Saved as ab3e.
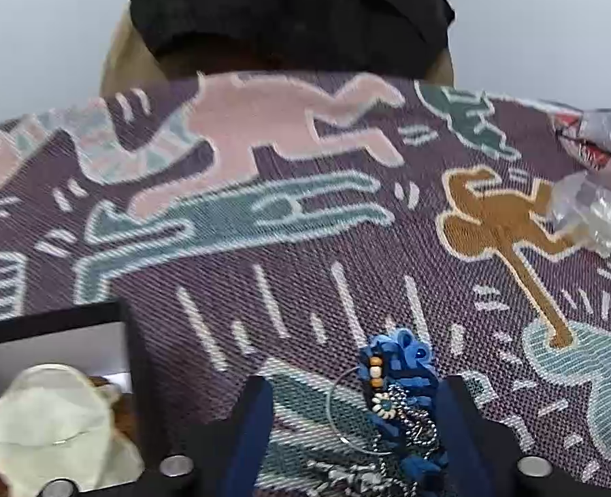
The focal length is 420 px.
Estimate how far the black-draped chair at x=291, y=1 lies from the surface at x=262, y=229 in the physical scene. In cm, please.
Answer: 41.1 centimetres
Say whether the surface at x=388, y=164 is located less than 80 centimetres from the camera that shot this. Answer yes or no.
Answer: Yes
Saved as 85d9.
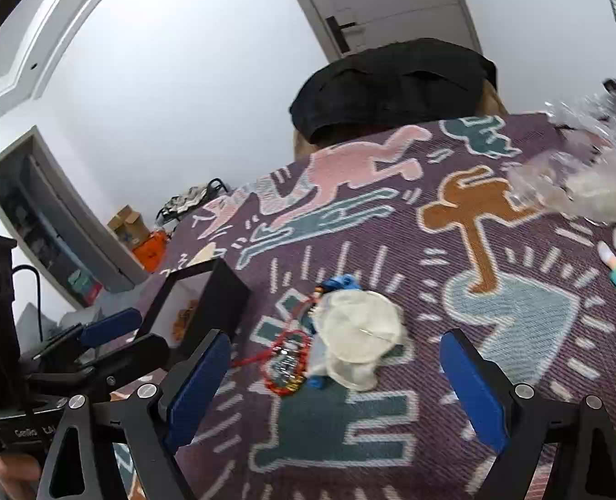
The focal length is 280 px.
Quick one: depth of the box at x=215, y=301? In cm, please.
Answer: 27.5 centimetres
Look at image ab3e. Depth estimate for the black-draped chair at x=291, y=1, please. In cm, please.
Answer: 51.8 centimetres
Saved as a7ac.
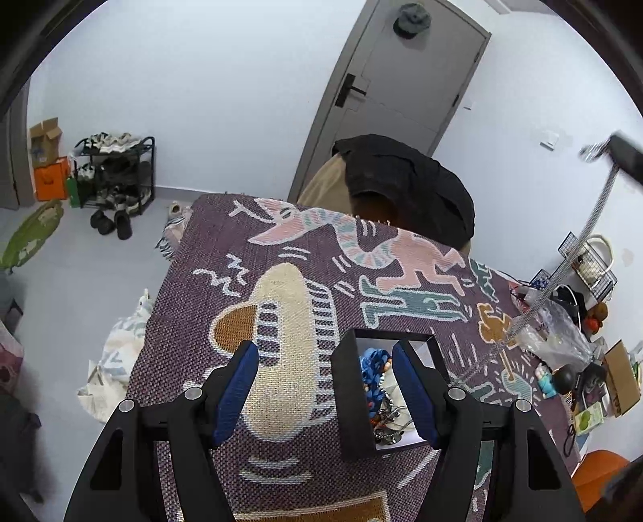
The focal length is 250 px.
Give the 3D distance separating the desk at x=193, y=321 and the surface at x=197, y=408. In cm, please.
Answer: 18.3 centimetres
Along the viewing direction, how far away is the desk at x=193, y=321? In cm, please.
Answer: 22.5 centimetres
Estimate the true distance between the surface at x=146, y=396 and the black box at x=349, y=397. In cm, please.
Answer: 17.7 centimetres
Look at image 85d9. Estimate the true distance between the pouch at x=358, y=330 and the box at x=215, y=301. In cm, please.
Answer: 15.2 centimetres
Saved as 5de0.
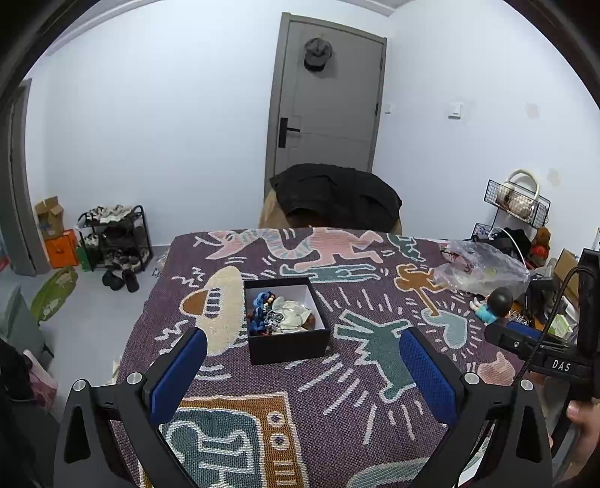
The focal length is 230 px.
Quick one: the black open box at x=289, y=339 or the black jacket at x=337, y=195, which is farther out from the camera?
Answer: The black jacket
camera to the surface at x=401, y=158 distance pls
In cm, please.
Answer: 140.8 centimetres
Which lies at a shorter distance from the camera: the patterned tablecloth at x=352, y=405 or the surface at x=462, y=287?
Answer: The patterned tablecloth at x=352, y=405
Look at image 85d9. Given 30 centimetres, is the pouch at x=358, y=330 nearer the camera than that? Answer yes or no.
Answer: Yes
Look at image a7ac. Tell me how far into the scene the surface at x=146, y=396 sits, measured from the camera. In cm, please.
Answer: 14.9 centimetres
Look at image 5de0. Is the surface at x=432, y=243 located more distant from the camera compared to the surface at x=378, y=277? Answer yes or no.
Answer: Yes
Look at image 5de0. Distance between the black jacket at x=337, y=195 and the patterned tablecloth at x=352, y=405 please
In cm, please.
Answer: 69.4 centimetres
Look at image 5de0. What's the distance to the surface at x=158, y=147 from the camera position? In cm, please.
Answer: 133.7 centimetres
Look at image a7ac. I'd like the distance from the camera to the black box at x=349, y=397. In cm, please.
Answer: 19.9 centimetres
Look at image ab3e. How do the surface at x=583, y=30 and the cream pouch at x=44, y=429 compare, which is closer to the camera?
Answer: The cream pouch at x=44, y=429
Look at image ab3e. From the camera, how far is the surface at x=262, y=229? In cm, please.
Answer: 28.1 centimetres
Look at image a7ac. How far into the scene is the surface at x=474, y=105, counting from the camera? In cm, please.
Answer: 110.2 centimetres
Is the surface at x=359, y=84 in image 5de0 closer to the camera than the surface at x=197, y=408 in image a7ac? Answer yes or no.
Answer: No
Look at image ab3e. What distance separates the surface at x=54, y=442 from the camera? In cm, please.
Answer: 13.1 centimetres
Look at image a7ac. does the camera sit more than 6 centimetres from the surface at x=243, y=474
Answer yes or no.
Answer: Yes
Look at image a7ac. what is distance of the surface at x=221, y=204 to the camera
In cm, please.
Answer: 35.9 centimetres
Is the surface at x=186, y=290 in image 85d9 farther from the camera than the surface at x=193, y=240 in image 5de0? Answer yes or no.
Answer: No
